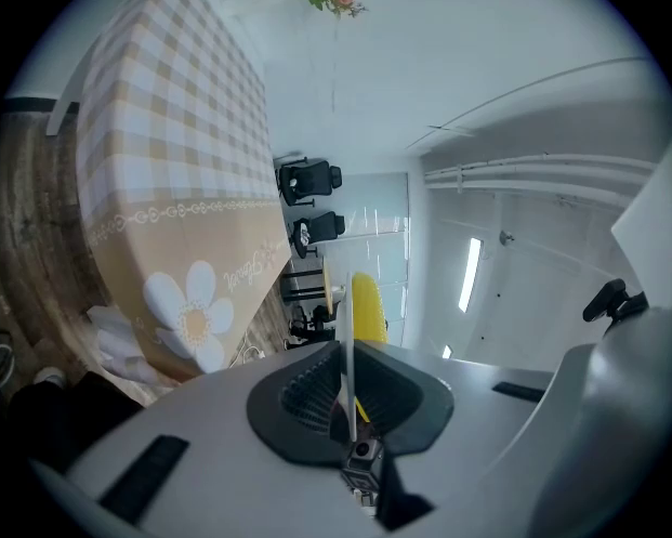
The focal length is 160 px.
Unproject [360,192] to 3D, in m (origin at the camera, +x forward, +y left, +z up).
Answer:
(2.587, -0.418, 1.306)

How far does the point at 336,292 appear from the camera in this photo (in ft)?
10.414

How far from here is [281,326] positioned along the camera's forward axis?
2295 mm

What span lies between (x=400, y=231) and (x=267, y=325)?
8.762 feet

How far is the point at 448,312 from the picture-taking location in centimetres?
340.0

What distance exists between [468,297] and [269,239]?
2.743m

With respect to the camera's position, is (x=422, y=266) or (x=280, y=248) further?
(x=422, y=266)

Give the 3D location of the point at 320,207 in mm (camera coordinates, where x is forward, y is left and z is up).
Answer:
(2650, 261, 1044)

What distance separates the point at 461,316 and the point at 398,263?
1.872m

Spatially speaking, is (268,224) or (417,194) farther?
(417,194)

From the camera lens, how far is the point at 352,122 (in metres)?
1.129

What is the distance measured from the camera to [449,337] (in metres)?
3.485

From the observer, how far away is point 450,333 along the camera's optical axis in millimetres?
3446

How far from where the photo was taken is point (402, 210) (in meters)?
2.735

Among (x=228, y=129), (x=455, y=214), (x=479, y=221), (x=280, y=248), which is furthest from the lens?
(x=455, y=214)

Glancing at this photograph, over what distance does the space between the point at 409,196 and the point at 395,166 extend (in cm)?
59.2

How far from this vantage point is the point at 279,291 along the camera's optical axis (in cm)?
243.3

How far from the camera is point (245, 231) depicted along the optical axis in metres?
0.374

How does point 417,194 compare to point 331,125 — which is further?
point 417,194

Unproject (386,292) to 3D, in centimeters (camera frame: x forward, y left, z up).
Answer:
(337.0, -107.9, -51.3)

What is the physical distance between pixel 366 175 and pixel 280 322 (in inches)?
105.93

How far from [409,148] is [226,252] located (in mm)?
2719

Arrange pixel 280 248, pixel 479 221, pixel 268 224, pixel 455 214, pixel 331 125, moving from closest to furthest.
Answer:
pixel 268 224, pixel 280 248, pixel 331 125, pixel 479 221, pixel 455 214
